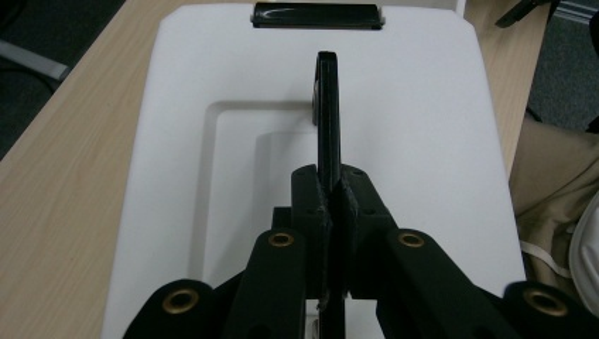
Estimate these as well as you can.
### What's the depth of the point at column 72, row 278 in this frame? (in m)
~0.351 metres

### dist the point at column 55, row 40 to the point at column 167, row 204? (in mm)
~1687 millimetres

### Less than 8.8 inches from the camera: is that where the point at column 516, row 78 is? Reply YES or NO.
NO

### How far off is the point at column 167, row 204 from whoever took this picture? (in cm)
~14.9 centimetres

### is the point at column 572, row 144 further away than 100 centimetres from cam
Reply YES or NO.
NO

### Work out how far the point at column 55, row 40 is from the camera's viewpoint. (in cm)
~135.6 centimetres

